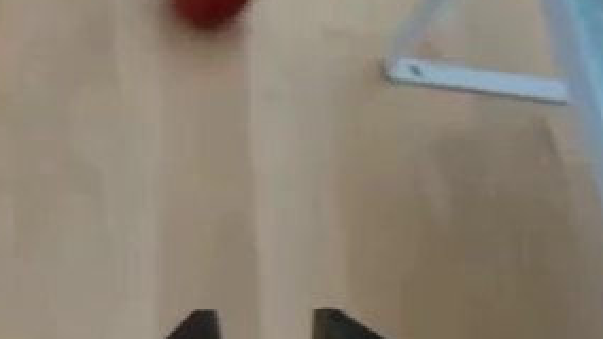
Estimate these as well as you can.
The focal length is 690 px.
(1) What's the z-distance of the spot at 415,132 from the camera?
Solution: 40.5 cm
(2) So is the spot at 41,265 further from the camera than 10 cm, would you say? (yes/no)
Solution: Yes
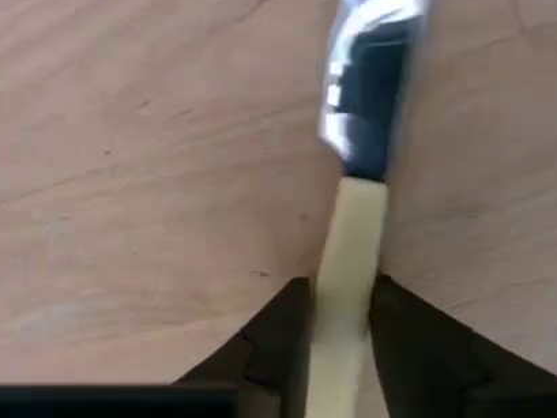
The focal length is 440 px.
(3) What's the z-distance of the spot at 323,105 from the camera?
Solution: 9.2 cm
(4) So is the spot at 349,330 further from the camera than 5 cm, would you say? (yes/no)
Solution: Yes
